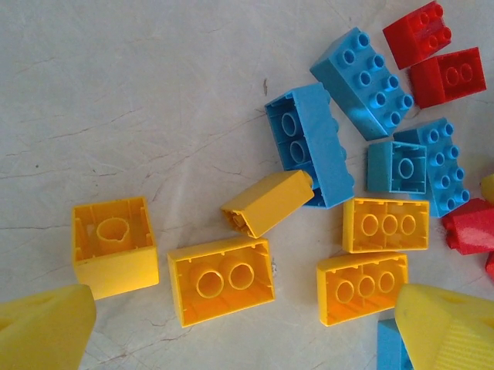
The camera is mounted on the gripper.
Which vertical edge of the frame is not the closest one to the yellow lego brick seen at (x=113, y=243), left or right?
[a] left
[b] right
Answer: [b] right
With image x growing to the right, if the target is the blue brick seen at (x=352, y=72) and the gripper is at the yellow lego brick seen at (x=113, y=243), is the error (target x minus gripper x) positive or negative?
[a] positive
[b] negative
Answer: [a] positive
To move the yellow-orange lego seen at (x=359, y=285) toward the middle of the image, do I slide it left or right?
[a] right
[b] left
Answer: [b] left
